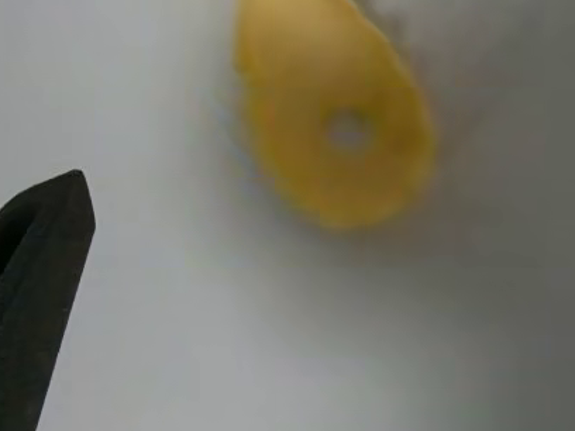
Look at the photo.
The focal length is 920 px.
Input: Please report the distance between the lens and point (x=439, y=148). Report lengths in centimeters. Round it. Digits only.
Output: 21
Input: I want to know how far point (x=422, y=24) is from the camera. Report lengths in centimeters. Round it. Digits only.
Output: 21
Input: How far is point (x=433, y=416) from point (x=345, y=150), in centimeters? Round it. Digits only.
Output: 6
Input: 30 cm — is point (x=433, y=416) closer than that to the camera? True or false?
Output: True.
